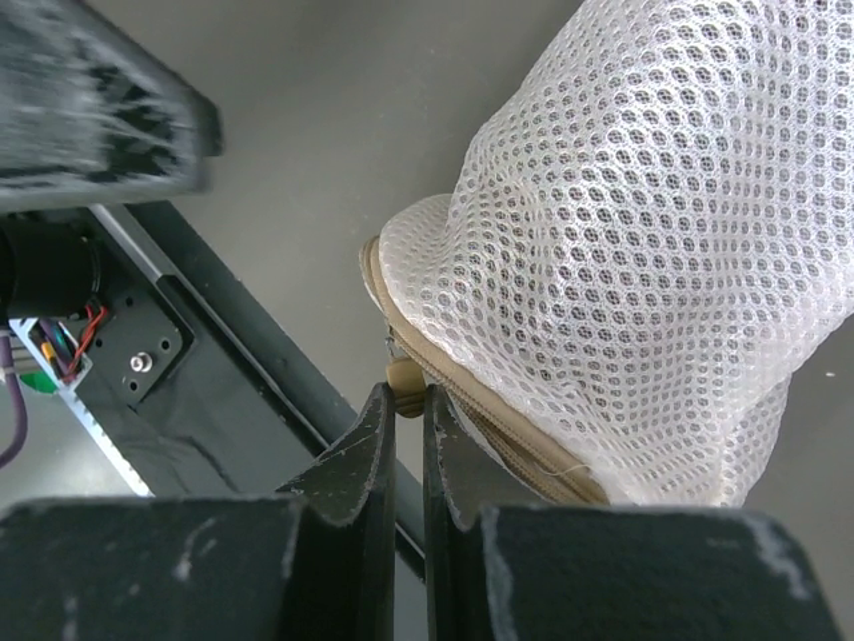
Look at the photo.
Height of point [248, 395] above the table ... 0.0 cm.
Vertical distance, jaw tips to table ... 14.2 cm.
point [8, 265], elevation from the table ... 6.4 cm.
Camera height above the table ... 28.2 cm.
